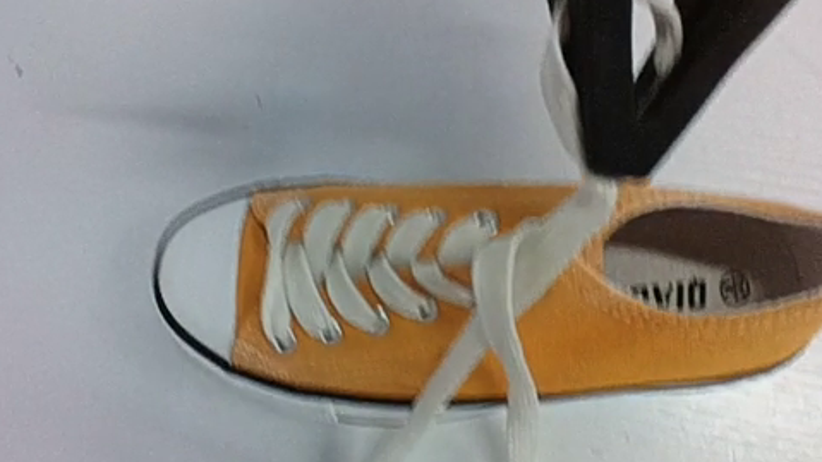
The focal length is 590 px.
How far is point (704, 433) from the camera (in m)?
0.188
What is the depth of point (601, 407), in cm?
20.0
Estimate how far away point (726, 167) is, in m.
0.214
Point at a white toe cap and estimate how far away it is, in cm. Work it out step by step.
Location: (198, 263)
Endpoints: (190, 342), (204, 210)
Size in pixels = sqrt((204 - 190)**2 + (342 - 210)**2) = 133 px
Actual size ~ 4.9 cm
Distance from the camera = focal length * actual size / size in pixels = 590 * 4.9 / 133 = 21.7 cm
